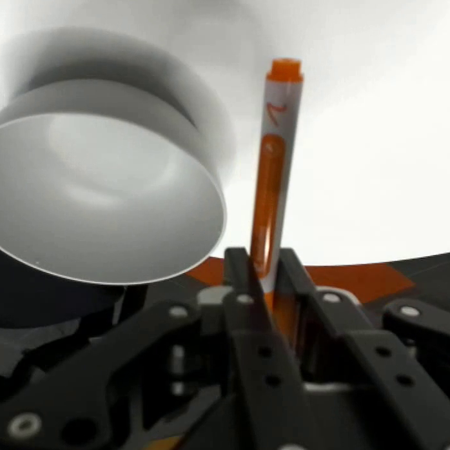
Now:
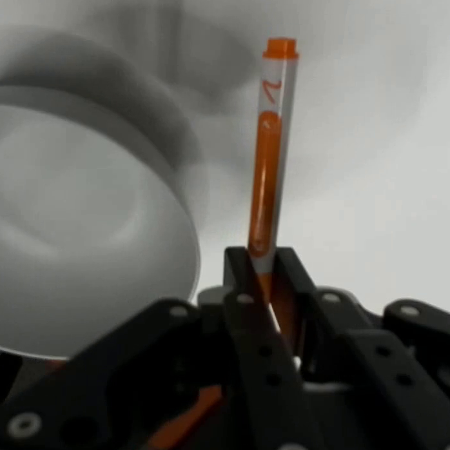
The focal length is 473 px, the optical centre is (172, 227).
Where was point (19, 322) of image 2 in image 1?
[106, 260]
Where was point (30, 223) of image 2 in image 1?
[94, 181]
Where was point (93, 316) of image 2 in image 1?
[161, 245]
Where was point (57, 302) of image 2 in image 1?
[132, 239]
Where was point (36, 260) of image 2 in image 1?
[107, 209]
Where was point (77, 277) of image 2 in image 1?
[142, 216]
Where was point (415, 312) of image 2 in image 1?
on the gripper
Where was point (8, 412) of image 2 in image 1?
on the gripper
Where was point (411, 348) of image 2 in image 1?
on the gripper
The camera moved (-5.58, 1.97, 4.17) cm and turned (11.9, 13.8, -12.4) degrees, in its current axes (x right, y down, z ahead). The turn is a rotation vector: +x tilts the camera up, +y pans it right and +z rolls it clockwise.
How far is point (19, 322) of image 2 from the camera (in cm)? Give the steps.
Match in image 1: (106, 260)
Lens distortion: small
Corrected for the turn = (106, 260) rotated by (-11.9, -13.8, 12.4) degrees = (-38, 337)
Parallax in x = -38 − 19 = -57 px
Pixels from centre = -38 − 172 = -210 px
Depth = (focal length × move right − pixels from centre × move ahead) / parallax = (473 × (-5.58) − (-210) × 4.17) / (-57) = (-2639.34 − (-875.7)) / (-57) = -1763.64 / (-57) = 30.9 cm
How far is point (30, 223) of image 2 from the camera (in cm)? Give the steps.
Match in image 1: (94, 181)
Lens distortion: small
Corrected for the turn = (94, 181) rotated by (-11.9, -13.8, 12.4) degrees = (-28, 250)
Parallax in x = -28 − 30 = -58 px
Pixels from centre = -28 − 172 = -200 px
Depth = (focal length × move right − pixels from centre × move ahead) / parallax = (473 × (-5.58) − (-200) × 4.17) / (-58) = (-2639.34 − (-834)) / (-58) = -1805.34 / (-58) = 31.1 cm
